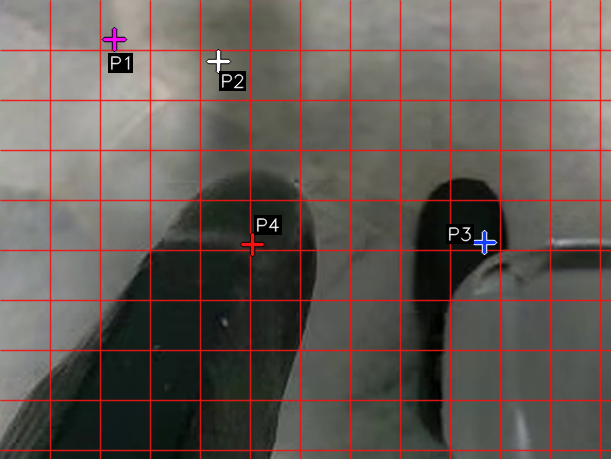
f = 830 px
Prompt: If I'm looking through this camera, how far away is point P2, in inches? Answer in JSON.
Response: {"result_in": 25.6}

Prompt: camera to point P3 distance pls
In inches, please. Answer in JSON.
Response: {"result_in": 23.6}

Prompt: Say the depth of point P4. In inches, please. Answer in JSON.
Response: {"result_in": 3.2}

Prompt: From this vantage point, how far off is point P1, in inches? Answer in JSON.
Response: {"result_in": 26.0}

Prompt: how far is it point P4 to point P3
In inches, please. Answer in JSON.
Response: {"result_in": 21.2}

